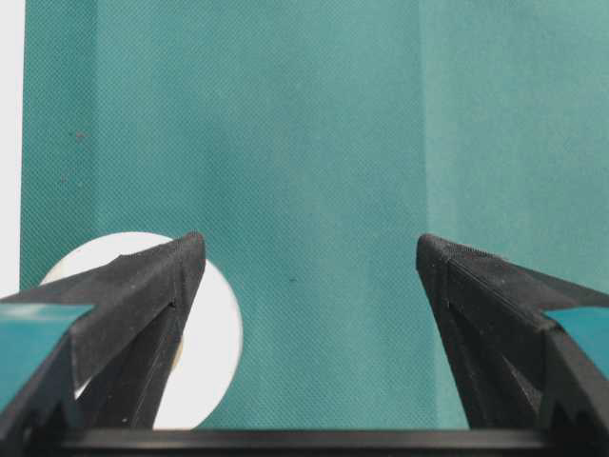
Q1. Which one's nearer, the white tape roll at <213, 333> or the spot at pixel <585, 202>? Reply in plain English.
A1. Comparing how far the white tape roll at <213, 333> and the spot at pixel <585, 202> are from the camera, the nearer is the white tape roll at <213, 333>.

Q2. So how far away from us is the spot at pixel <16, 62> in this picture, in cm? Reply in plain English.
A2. Looking through the camera, the spot at pixel <16, 62> is about 19.9 cm away.

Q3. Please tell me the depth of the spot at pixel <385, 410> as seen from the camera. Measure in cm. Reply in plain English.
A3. Measured from the camera, the spot at pixel <385, 410> is 23.4 cm away.

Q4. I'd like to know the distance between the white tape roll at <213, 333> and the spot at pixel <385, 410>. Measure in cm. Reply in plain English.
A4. As the crow flies, the white tape roll at <213, 333> to the spot at pixel <385, 410> is 7.5 cm.

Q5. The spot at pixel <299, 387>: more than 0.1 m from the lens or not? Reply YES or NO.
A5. YES

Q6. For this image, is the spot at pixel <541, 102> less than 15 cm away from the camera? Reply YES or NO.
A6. NO

